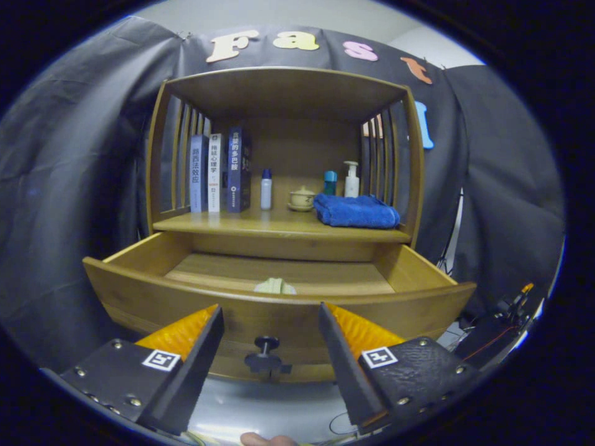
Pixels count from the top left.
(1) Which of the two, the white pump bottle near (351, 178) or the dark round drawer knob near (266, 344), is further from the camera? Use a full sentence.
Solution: Of the white pump bottle near (351, 178) and the dark round drawer knob near (266, 344), the one farther from the camera is the white pump bottle.
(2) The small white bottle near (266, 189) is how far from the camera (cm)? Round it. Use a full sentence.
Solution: Seen from the camera, the small white bottle near (266, 189) lies at a depth of 59 centimetres.
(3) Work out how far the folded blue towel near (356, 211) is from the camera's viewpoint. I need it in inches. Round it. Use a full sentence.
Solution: Along the camera's viewing axis, the folded blue towel near (356, 211) is 16 inches out.
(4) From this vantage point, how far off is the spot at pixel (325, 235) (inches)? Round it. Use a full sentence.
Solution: The estimated depth of the spot at pixel (325, 235) from the camera is 14 inches.
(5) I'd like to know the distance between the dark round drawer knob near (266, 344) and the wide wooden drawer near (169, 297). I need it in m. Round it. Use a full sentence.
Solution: As the crow flies, the dark round drawer knob near (266, 344) to the wide wooden drawer near (169, 297) is 0.11 metres.
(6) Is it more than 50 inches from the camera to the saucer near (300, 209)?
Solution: No.
